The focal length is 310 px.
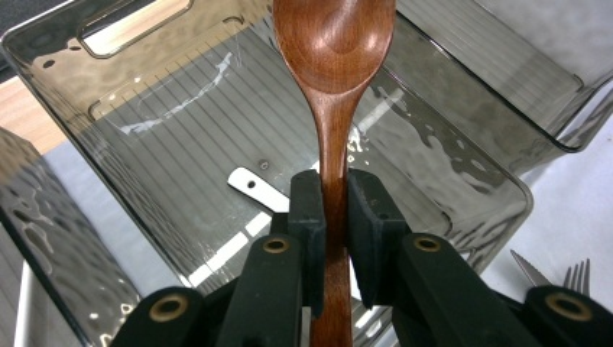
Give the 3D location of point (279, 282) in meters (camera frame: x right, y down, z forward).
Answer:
(-0.005, 0.020, 0.058)

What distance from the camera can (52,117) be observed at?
6.22 inches

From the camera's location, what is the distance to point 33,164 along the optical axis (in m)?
0.205

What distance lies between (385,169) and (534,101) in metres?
0.152

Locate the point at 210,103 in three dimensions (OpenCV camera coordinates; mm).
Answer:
(-76, -56, 248)

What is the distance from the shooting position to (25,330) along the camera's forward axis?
7.34 inches

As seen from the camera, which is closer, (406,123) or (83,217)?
(83,217)

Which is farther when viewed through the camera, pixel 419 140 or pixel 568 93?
pixel 568 93

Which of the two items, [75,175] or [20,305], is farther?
[75,175]

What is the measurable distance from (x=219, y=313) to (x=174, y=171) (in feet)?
0.610

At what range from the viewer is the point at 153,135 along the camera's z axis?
236 millimetres

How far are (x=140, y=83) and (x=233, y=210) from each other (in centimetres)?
13.1

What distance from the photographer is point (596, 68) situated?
26.5 centimetres

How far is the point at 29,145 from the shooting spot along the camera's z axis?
0.221 m

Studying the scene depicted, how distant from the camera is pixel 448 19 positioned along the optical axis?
0.295m

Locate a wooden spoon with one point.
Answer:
(334, 65)

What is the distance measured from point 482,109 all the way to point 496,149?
3.2 cm

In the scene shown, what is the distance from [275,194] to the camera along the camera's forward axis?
212 mm
